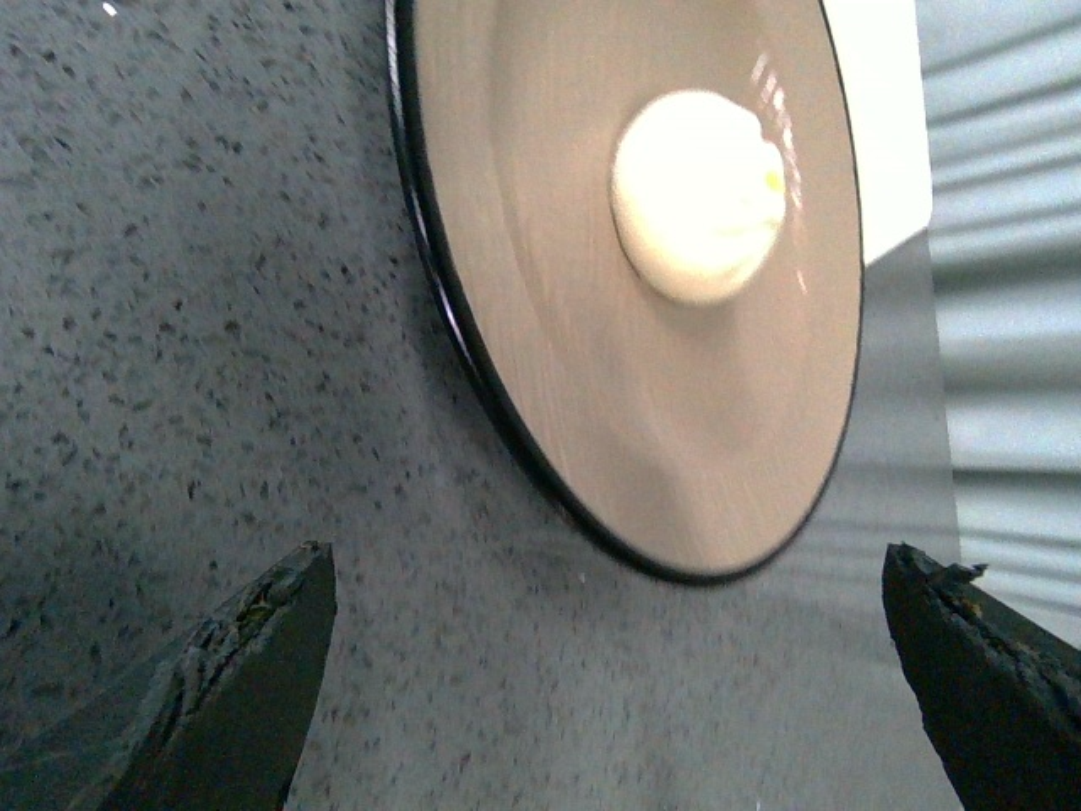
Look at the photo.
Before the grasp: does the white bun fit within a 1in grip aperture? No.
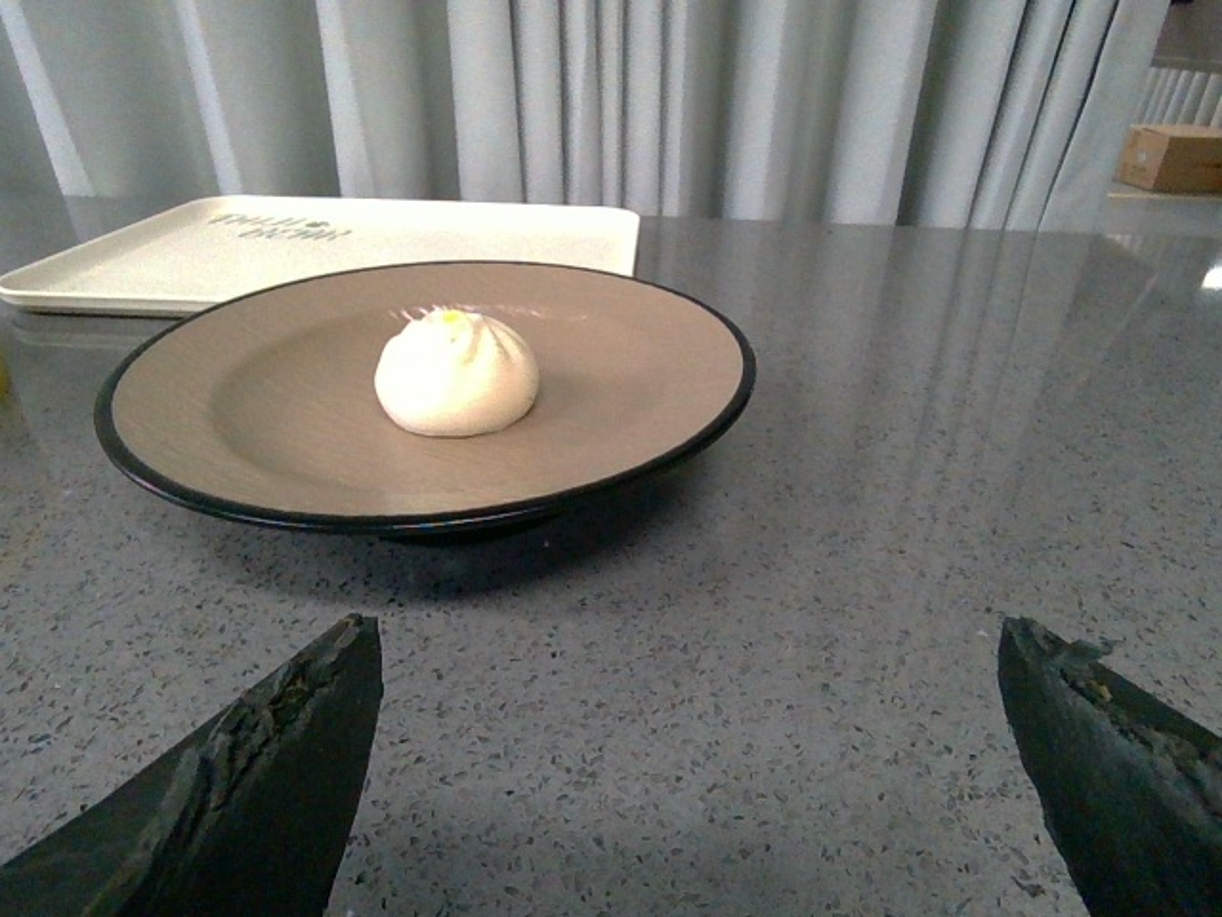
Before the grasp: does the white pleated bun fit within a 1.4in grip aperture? No.
